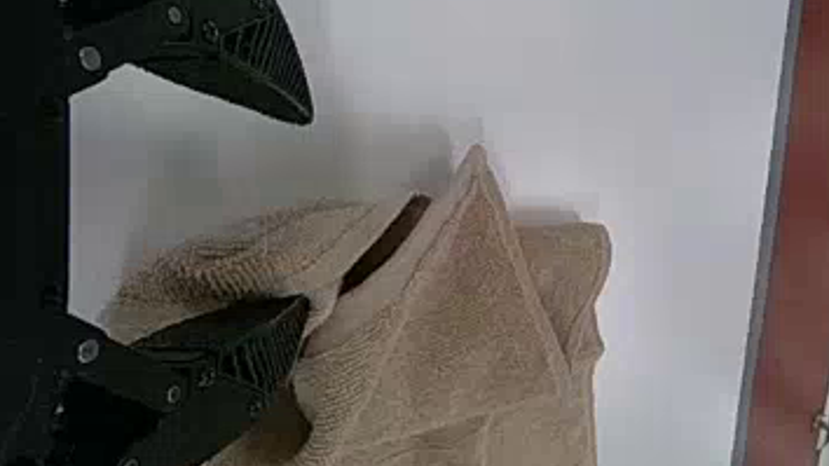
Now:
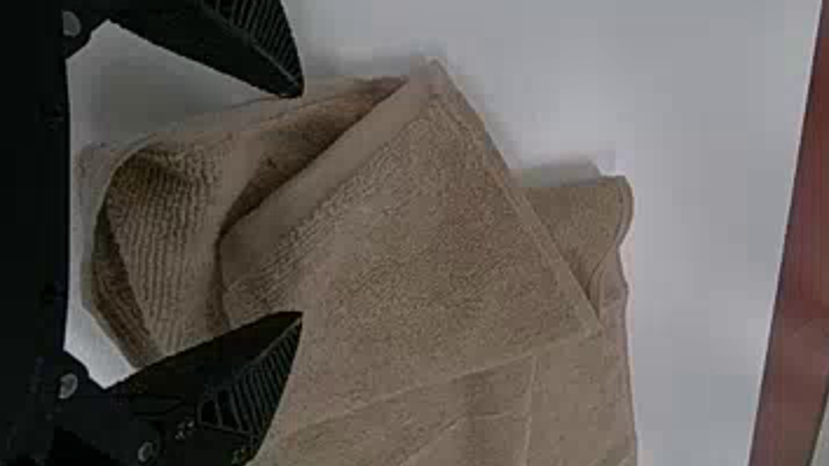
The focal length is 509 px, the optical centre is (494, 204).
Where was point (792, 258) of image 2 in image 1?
[770, 350]
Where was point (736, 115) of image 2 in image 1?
[704, 199]
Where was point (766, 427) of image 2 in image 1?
out of view
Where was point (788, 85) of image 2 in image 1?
[752, 174]
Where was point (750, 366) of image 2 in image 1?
[720, 451]
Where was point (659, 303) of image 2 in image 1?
[628, 376]
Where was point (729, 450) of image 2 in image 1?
out of view
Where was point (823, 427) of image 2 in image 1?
out of view
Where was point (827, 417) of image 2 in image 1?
out of view
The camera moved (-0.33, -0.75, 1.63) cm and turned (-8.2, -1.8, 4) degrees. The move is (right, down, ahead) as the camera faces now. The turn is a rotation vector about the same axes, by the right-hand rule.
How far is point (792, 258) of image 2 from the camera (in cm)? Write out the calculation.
Same point in image 1: (770, 350)
Lens distortion: small
Corrected for the turn = (770, 350) rotated by (8.2, 1.8, -4) degrees = (790, 256)
Shift in x = 790 - 792 = -2 px, too small to triangulate
Estimated depth ≈ 240.0 cm
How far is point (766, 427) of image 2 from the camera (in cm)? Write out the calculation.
Same point in image 1: out of view, so can't triangulate
Estimated depth ≈ 302.7 cm
